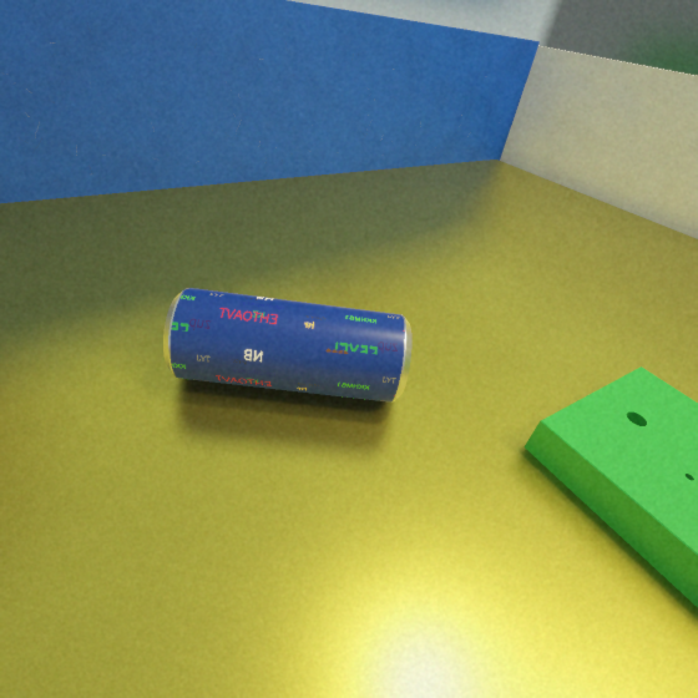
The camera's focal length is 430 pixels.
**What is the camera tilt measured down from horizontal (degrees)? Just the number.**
38

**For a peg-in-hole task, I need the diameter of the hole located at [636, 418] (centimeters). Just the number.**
1.1

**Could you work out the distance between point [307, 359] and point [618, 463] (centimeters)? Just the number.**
17.1

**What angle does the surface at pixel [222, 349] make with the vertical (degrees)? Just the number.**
25

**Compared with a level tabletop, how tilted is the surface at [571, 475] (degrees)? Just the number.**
90

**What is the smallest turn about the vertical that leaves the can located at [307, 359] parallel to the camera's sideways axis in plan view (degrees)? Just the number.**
1

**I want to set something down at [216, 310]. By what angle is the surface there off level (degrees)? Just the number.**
19

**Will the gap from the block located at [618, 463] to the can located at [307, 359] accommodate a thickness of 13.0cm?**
no

